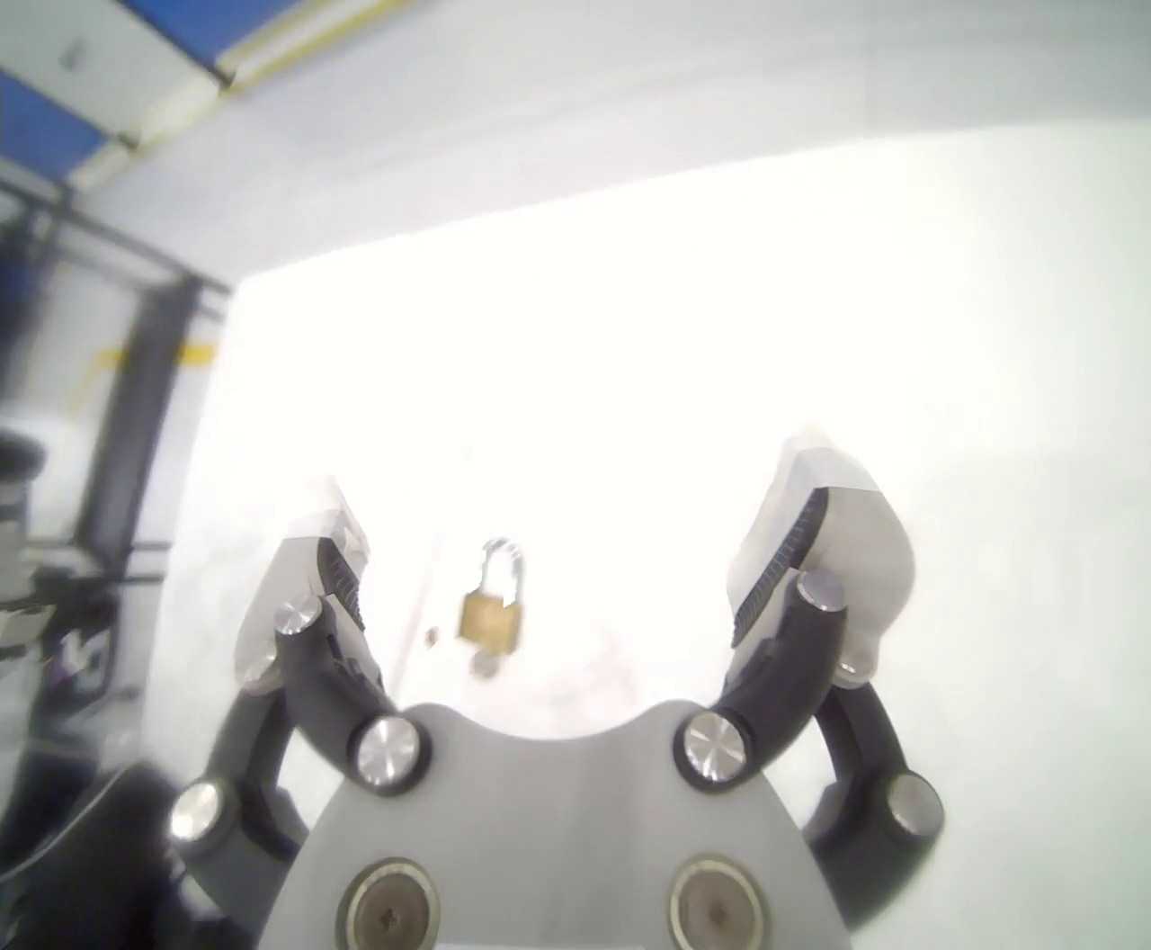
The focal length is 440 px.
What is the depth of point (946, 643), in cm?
19.9
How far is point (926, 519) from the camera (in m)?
0.211
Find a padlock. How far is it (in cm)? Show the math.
Location: (489, 618)
Opposite edges: (485, 650), (503, 538)
Apparent span = √((503 − 485)² + (650 − 538)²) = 113 px
Physical span ≈ 8.0 cm
Distance from the camera = focal length × physical span ÷ apparent span = 440 × 8.0 ÷ 113 = 31.2 cm
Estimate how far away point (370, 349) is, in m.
0.408
